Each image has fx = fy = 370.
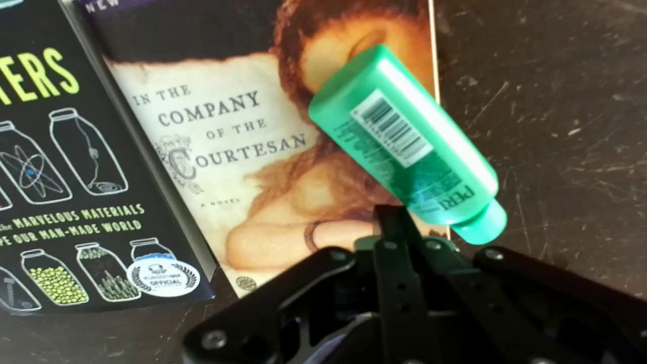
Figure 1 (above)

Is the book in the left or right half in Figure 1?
left
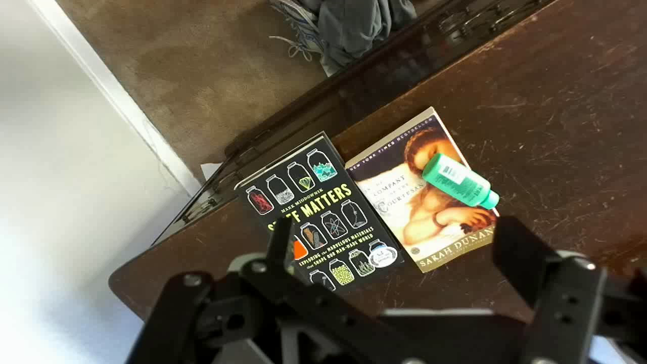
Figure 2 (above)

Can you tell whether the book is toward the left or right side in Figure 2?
right
